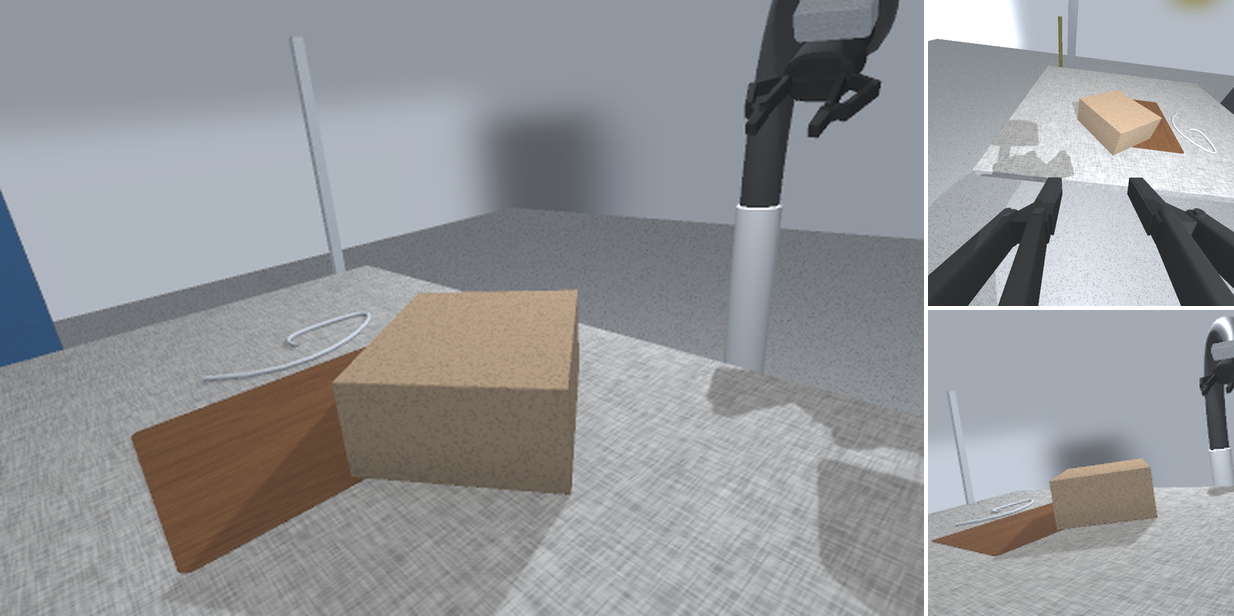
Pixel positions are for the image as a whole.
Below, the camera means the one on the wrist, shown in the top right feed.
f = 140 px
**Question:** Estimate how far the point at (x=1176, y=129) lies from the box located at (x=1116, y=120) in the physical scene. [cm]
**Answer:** 30.3cm.

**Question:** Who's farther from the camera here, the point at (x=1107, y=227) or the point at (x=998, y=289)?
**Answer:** The point at (x=1107, y=227).

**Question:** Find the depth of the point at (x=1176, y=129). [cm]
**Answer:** 55.1cm.

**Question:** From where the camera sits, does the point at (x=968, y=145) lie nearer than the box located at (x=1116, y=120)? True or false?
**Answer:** False.

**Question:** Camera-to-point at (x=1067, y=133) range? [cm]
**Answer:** 48.2cm.

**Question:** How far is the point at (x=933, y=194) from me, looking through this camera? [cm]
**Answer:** 113.4cm.

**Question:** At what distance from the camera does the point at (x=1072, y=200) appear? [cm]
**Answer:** 120.7cm.

